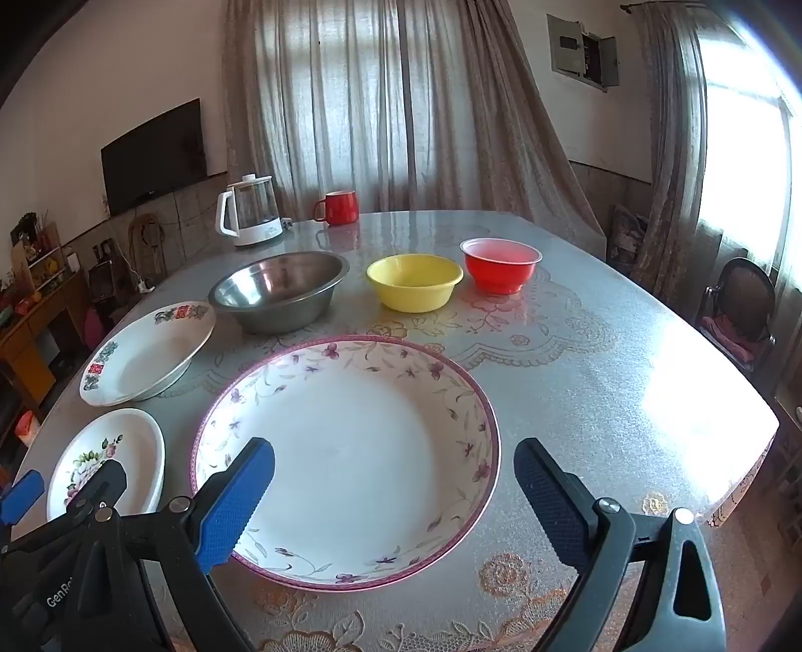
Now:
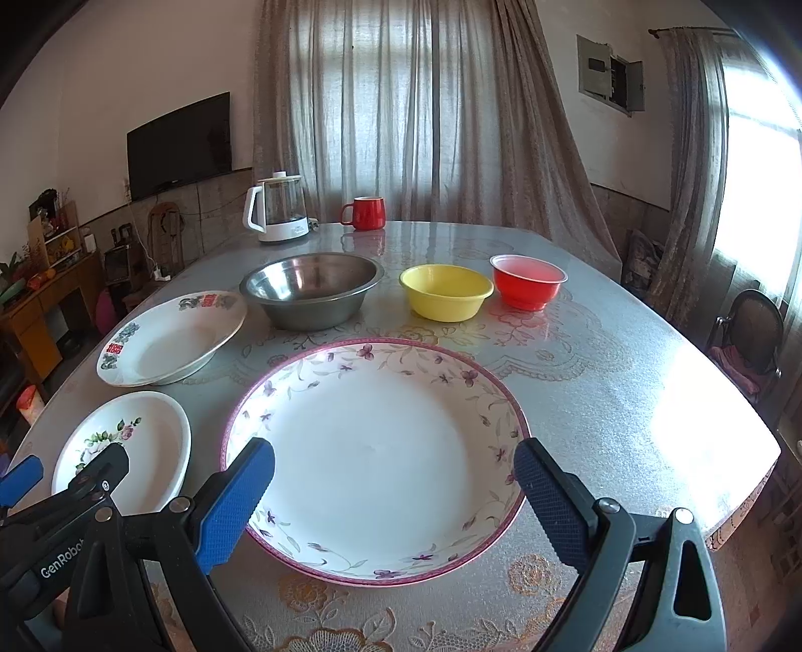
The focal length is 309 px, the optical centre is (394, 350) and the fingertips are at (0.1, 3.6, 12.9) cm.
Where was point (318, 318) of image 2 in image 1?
[286, 320]
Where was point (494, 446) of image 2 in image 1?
[462, 440]
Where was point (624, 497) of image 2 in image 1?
[607, 487]
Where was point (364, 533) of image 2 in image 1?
[330, 537]
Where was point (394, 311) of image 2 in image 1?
[364, 306]
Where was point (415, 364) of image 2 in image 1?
[381, 360]
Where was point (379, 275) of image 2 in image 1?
[344, 271]
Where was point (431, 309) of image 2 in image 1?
[400, 301]
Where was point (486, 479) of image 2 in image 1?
[454, 476]
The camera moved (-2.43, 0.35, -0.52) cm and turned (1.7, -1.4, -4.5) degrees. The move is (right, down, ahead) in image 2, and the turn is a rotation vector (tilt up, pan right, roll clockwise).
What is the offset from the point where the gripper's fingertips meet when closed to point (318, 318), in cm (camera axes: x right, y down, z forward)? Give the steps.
Same point in image 1: (286, 320)
Lens distortion: too large to triangulate
Depth ≈ 31.6 cm
Right of the camera = (x - centre x) · depth / focal length = (318 - 394) · 31.6 / 309 = -7.8 cm
Down from the camera = (y - centre y) · depth / focal length = (318 - 350) · 31.6 / 309 = -3.3 cm
Offset = (right, down, depth) - fingertips = (-7.8, -3.3, 31.6) - (0.1, 3.6, 12.9) = (-7.9, -6.9, 18.7) cm
Between the fingers? no
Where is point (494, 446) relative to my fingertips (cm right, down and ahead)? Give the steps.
Same point in image 1: (462, 440)
Lens distortion: too large to triangulate
Depth ≈ 19.8 cm
Right of the camera ≈ 6.9 cm
Down from the camera ≈ 6.6 cm
Offset = (right, down, depth) - fingertips = (6.9, 6.6, 19.8) - (0.1, 3.6, 12.9) = (6.8, 3.0, 6.9) cm
Between the fingers? no
